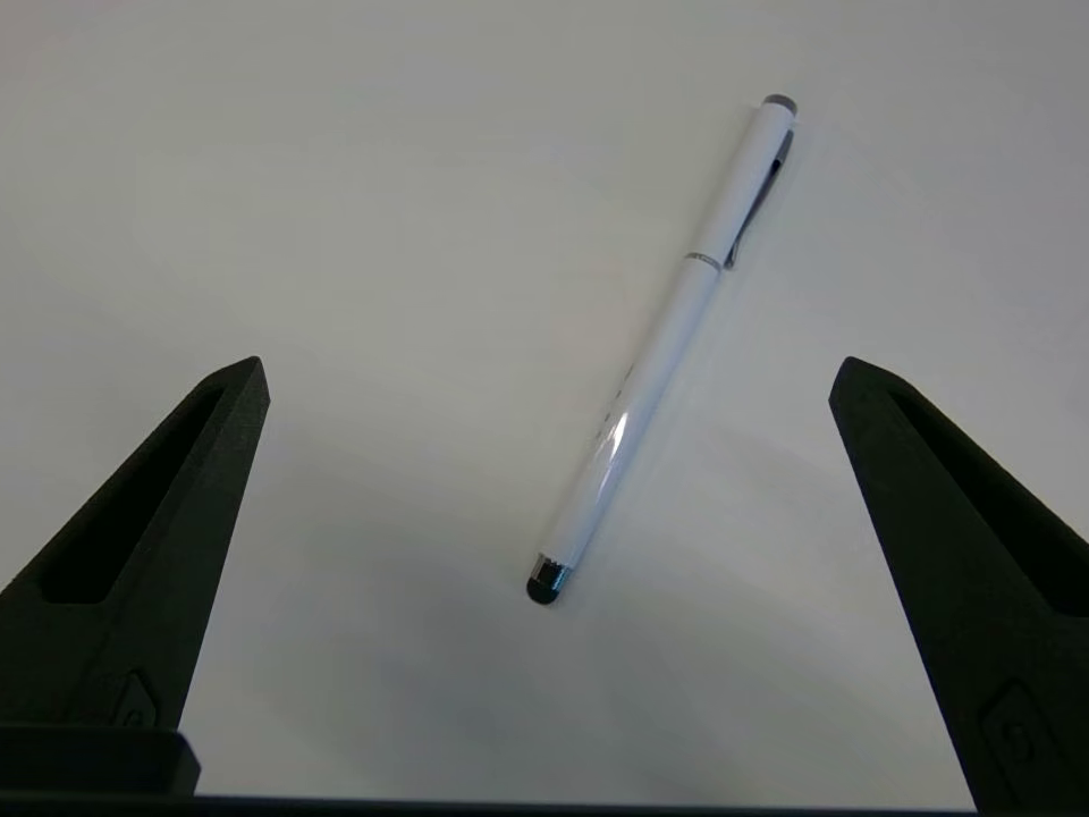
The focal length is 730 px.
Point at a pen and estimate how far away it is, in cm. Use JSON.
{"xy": [648, 385], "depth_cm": 19.5}
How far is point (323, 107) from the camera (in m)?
0.232
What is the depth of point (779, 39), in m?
0.213
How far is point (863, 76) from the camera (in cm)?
20.6
